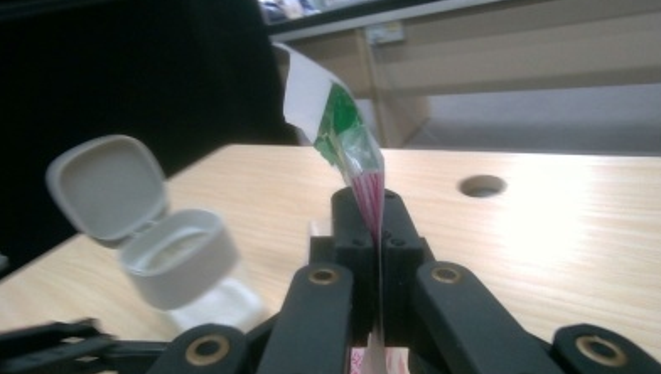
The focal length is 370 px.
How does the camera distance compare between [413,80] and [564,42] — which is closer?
[564,42]

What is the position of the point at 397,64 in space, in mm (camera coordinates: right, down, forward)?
(319, -586, 1762)

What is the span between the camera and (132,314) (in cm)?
37.4

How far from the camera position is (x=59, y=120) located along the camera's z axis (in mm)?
986

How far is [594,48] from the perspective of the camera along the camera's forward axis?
1.34 m

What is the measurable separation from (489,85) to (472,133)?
0.47m

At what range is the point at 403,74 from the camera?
5.838 ft

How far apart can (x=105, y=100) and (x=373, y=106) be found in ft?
3.94

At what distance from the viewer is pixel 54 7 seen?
0.98m

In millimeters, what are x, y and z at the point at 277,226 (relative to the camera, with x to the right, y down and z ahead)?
(-65, 49, 452)

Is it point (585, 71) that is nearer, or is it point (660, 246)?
point (660, 246)

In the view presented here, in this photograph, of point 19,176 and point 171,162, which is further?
point 171,162

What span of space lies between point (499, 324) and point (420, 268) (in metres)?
0.02

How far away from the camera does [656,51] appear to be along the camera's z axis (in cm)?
125.2

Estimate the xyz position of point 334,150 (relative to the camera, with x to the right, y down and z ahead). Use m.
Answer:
(0.001, -0.011, 0.109)

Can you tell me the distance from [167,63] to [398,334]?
4.432ft

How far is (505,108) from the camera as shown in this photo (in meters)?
2.23

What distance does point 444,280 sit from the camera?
0.07 m

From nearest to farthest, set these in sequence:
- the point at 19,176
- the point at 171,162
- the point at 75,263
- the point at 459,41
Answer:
the point at 75,263
the point at 19,176
the point at 171,162
the point at 459,41

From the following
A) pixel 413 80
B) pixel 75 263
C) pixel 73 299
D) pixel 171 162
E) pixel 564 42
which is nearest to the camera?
pixel 73 299

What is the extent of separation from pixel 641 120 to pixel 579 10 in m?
0.81

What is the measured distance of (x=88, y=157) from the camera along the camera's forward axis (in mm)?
275
